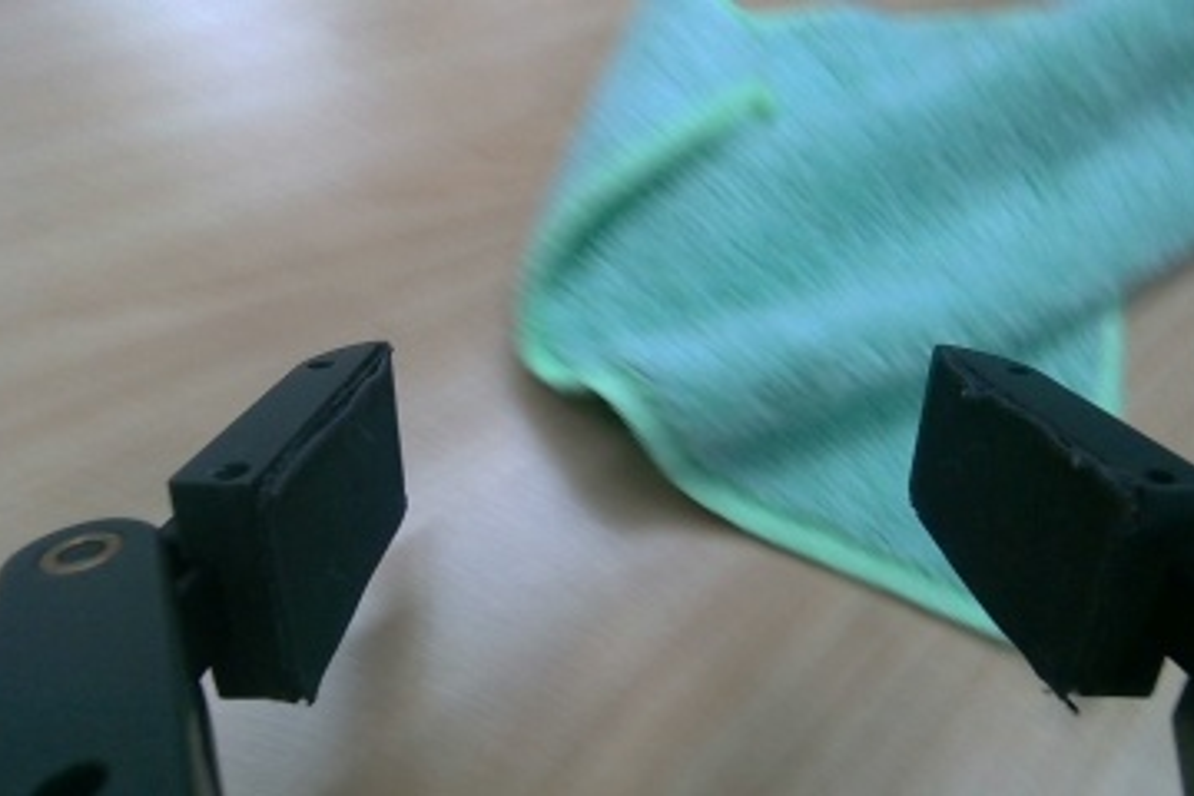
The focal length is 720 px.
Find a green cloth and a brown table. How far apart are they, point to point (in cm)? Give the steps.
Green cloth: pixel (890, 250), depth ~ 16.4 cm
Brown table: pixel (157, 184), depth ~ 15.3 cm
Gap in the image plane ~ 16.1 cm
Depth gap = 16.4 - 15.3 = 1.1 cm
Total distance = sqrt(gap in the image plane**2 + depth gap**2) = sqrt(16.1**2 + 1.1**2) = 16.1 cm
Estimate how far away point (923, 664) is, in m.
0.132
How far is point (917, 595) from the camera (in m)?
0.138
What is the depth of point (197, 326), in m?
0.139
